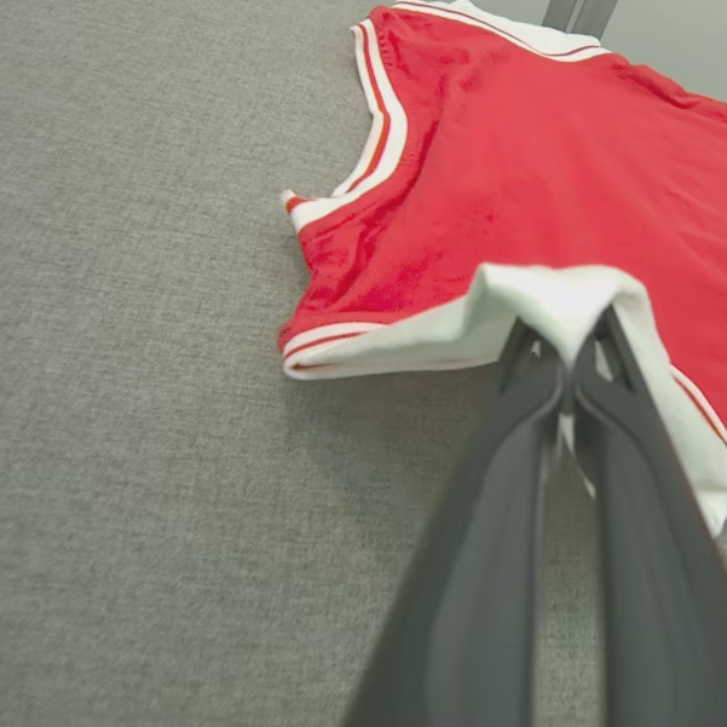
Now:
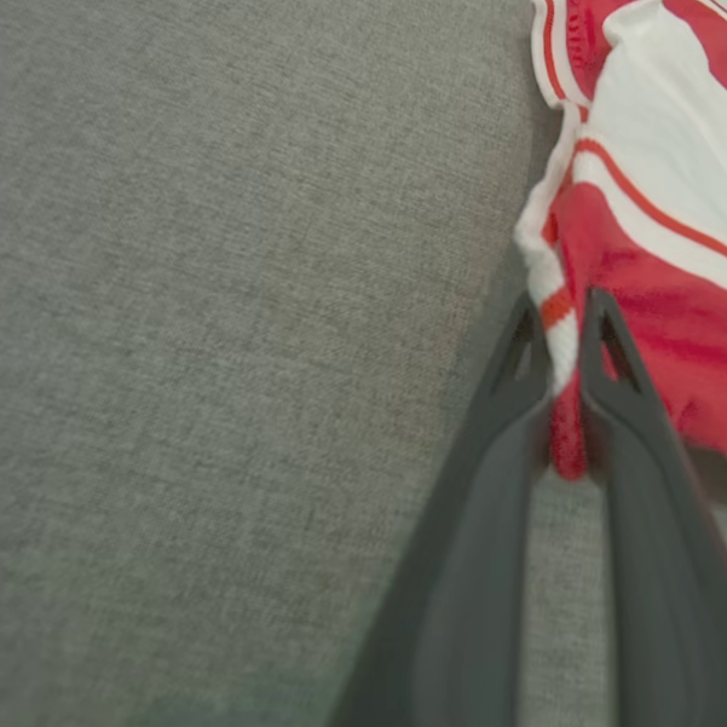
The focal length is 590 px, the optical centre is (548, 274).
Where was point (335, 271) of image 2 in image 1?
[206, 190]
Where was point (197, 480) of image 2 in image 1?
[123, 292]
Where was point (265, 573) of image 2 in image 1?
[170, 335]
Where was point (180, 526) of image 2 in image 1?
[114, 314]
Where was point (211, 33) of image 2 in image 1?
[112, 76]
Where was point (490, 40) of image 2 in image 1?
[313, 65]
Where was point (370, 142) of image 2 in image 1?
[227, 124]
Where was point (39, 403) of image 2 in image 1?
[21, 259]
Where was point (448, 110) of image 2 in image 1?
[282, 105]
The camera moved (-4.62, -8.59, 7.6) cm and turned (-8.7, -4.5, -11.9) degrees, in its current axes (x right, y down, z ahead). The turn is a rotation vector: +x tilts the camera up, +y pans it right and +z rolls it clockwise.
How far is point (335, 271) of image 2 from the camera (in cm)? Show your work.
Match in image 1: (206, 190)
Lens distortion: small
Without the rotation = (206, 190) rotated by (8.7, 4.5, 11.9) degrees = (286, 37)
Parallax in y = 37 − 271 = -234 px
Pixels from centre = 37 − 274 = -237 px
Depth = (focal length × move down − pixels from centre × move ahead) / parallax = (590 × (-8.59) − (-237) × 7.6) / (-234) = (-5068.1 − (-1801.2)) / (-234) = -3266.9 / (-234) = 14.0 cm
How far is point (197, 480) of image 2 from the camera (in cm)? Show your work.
Match in image 1: (123, 292)
Lens distortion: too large to triangulate
Depth ≈ 10.8 cm
